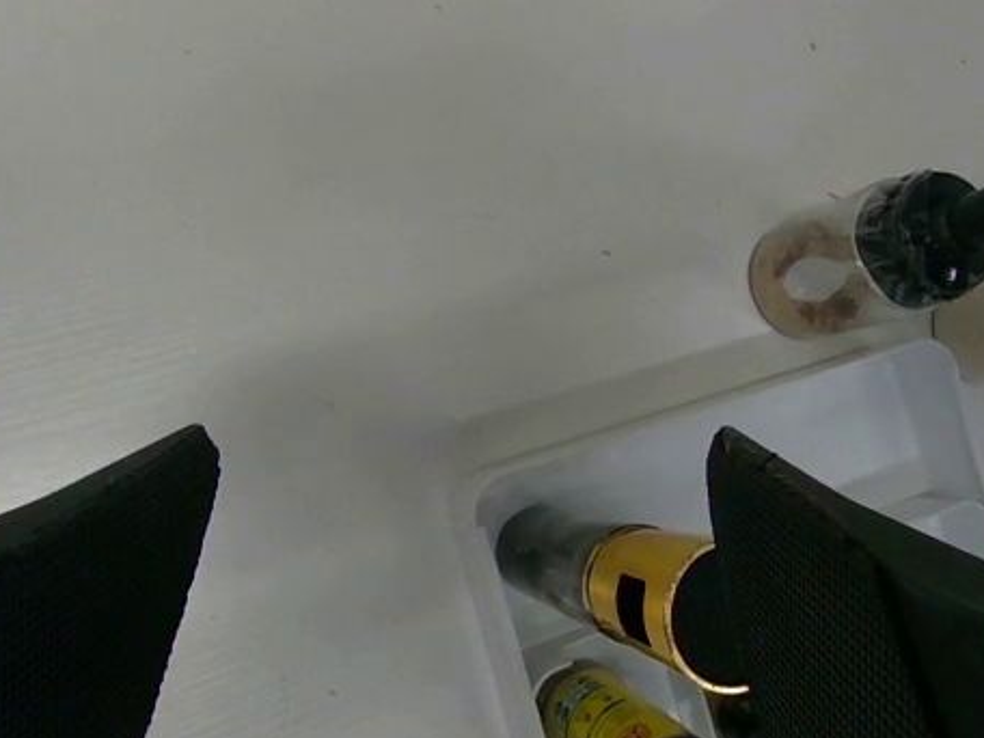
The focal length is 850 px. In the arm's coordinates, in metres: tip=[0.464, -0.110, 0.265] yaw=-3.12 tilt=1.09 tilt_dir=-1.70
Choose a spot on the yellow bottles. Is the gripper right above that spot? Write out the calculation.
Yellow bottles: pixel (631, 734)
Going straight down, the gripper lands at: (325, 476)
Offset right in the picture ≈ 0.109 m
Offset up in the picture ≈ -0.096 m
Picture right, in the arm's axes = (cos(yaw), sin(yaw)) = (cos(-3.12), sin(-3.12)) = (-1.000, -0.022)
Picture up, in the arm's axes = (-sin(yaw), cos(yaw)) = (0.022, -1.000)
Move = offset right · picture right + offset up · picture up = 0.109 · (-1.000, -0.022) + (-0.096) · (0.022, -1.000) = (-0.111, 0.094) m
Target = tip + move = (0.464, -0.110) + (-0.111, 0.094) = (0.353, -0.016) m
Length of the move = √((-0.111)² + 0.094²) = 0.145 m
Lined up (within 0.02 m)? 0.145 ≥ 0.02, so no
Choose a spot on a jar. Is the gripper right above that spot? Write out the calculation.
Jar: pixel (862, 251)
Going straight down, the gripper lands at: (325, 476)
Offset right in the picture ≈ 0.221 m
Offset up in the picture ≈ 0.099 m
Picture right, in the arm's axes = (cos(yaw), sin(yaw)) = (cos(-3.12), sin(-3.12)) = (-1.000, -0.022)
Picture up, in the arm's axes = (-sin(yaw), cos(yaw)) = (0.022, -1.000)
Move = offset right · picture right + offset up · picture up = 0.221 · (-1.000, -0.022) + 0.099 · (0.022, -1.000) = (-0.219, -0.104) m
Target = tip + move = (0.464, -0.110) + (-0.219, -0.104) = (0.245, -0.214) m
Length of the move = √((-0.219)² + (-0.104)²) = 0.242 m
Lined up (within 0.02 m)? 0.242 ≥ 0.02, so no
